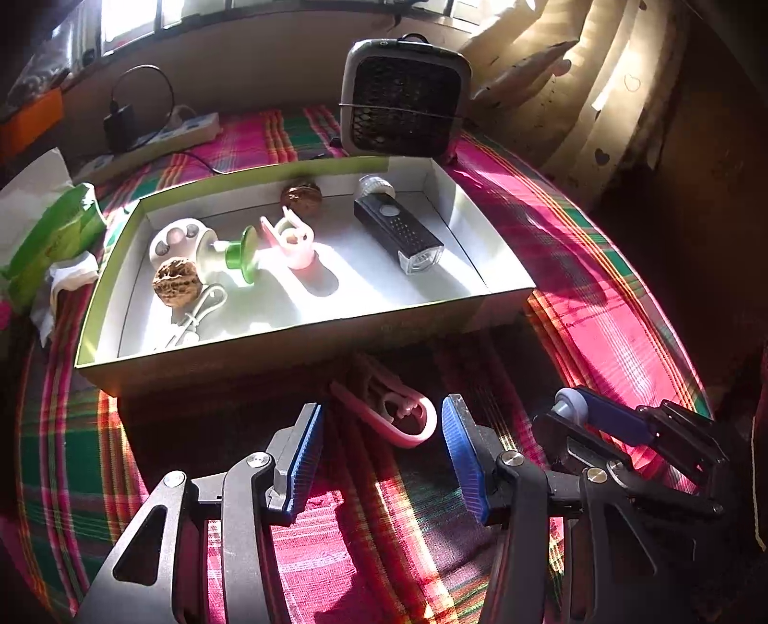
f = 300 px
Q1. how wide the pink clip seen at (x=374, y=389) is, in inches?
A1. 0.9 in wide.

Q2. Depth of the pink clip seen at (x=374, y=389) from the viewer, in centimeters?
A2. Around 12.5 cm.

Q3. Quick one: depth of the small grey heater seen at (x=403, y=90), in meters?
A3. The small grey heater seen at (x=403, y=90) sits about 0.196 m away.

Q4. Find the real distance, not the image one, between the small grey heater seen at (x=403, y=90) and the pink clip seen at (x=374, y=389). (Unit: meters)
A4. Estimated: 0.244 m.

